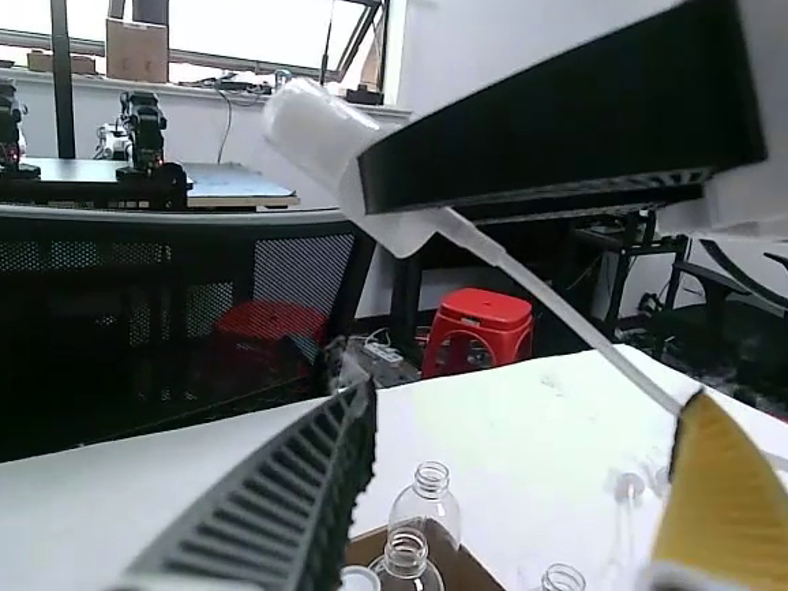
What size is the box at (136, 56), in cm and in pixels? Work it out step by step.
True size ≈ 15.7 cm
Opposite edges: (135, 80), (138, 23)
Size in the image = √((138 - 135)² + (80 - 23)²) = 57 px
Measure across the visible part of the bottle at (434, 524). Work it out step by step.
True size ≈ 4.0 cm
Opposite edges: (387, 524), (460, 524)
Size in the image = 460 - 387 = 73 px
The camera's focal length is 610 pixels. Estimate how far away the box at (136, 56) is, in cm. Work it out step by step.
Depth = focal length × true size / size in the image = 610 × 15.7 / 57 = 168.0 cm
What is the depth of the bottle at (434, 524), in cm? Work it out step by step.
Depth = focal length × true size / size in the image = 610 × 4.0 / 73 = 33.4 cm
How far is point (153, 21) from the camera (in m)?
1.850
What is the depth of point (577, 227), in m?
2.178
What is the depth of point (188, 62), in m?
1.945
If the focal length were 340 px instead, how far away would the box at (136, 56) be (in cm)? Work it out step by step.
Depth = focal length × true size / size in the image = 340 × 15.7 / 57 = 93.6 cm
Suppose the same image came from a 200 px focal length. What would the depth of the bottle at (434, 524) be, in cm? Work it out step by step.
Depth = focal length × true size / size in the image = 200 × 4.0 / 73 = 11.0 cm
